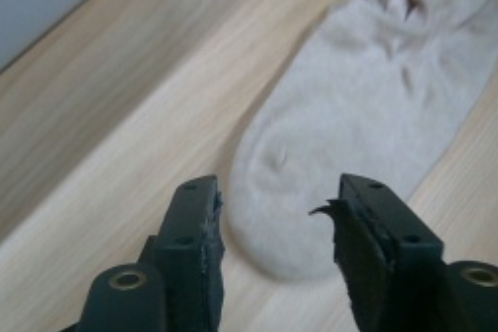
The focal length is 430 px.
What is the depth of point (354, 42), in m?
0.208
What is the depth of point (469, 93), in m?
0.222
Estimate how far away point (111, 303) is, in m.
0.066
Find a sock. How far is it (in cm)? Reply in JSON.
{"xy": [364, 111], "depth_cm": 20.4}
